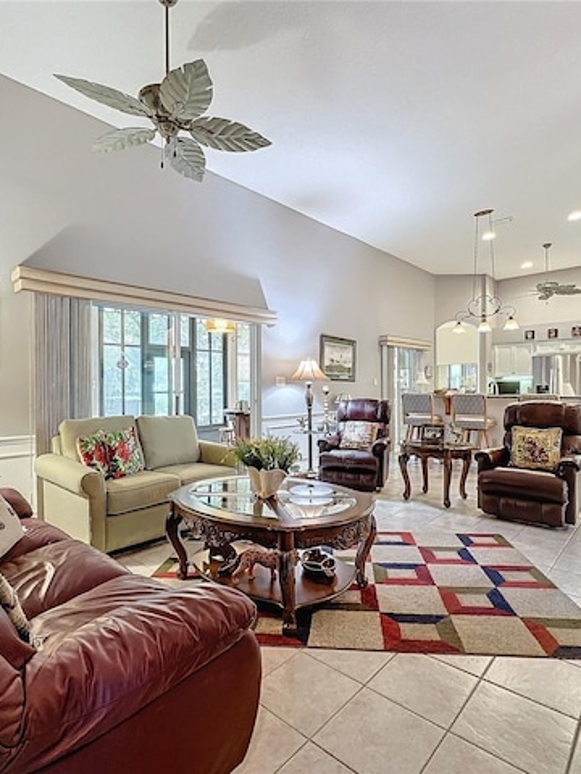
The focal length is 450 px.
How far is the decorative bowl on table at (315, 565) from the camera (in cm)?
271.3
